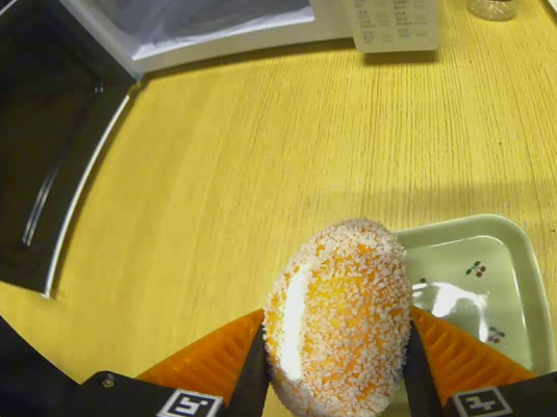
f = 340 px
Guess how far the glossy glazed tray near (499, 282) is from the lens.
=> I'd say 180mm.
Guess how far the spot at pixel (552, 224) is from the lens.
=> I'd say 177mm.
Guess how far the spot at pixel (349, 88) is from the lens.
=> I'd say 296mm.
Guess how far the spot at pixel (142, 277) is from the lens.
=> I'd say 310mm.
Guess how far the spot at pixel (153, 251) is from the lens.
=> I'd say 316mm.
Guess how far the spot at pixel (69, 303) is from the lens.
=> I'd say 348mm.
